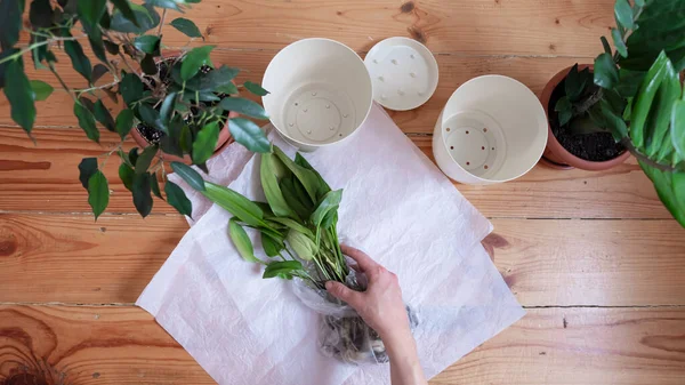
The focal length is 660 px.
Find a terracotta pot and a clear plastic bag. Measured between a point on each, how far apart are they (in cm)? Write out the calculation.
Terracotta pot: at (186, 158), depth ≈ 91.0 cm
Clear plastic bag: at (345, 325), depth ≈ 98.4 cm
Difference across the image ≈ 33.0 cm
Depth difference = 98.4 - 91.0 = 7.4 cm
Straight-line distance = √(difference across the image² + depth difference²) = √(33.0² + 7.4²) = 33.8 cm
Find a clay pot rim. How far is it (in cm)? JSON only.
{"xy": [557, 144], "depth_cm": 95.5}
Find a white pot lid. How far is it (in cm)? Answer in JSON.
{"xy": [402, 73], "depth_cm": 104.5}
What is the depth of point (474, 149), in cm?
105.7
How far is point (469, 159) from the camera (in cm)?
105.4
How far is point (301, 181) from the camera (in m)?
0.963
